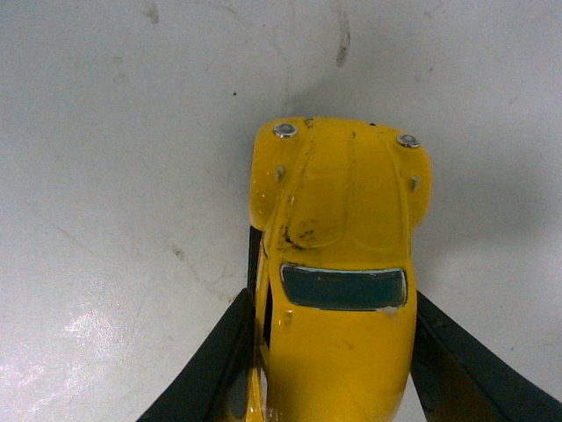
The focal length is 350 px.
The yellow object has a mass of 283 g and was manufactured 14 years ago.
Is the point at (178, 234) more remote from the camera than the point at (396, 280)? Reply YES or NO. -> YES
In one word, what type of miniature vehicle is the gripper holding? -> Car
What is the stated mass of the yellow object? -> The stated mass of the yellow object is 283 g.
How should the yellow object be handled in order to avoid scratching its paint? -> Grip it gently, without scraping.
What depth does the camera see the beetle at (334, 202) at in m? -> roughly 0.077 metres
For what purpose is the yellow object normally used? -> It is normally used as a toy for play or as a collectible for display.
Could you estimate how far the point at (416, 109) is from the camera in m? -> roughly 0.105 metres
